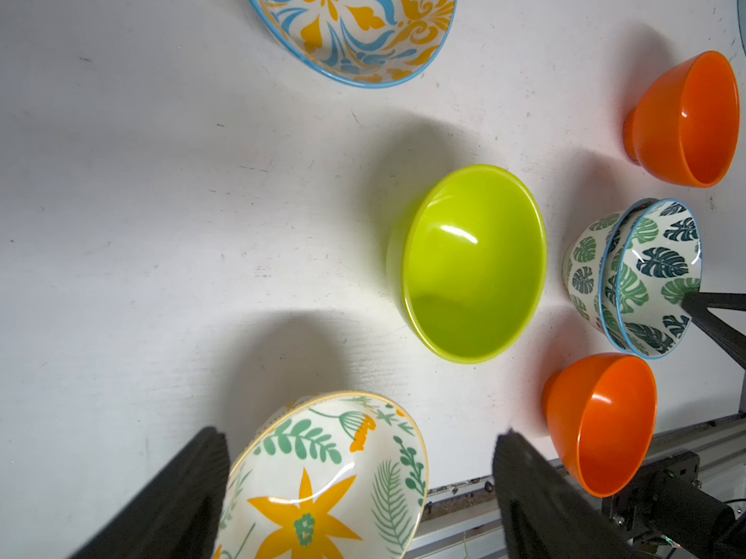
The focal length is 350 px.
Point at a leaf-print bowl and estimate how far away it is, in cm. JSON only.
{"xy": [655, 264], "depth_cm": 31.1}
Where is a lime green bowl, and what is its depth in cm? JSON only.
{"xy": [469, 242], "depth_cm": 25.1}
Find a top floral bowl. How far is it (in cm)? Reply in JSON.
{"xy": [354, 4], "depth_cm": 21.4}
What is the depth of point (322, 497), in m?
0.232
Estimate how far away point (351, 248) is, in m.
0.233
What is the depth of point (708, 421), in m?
0.515
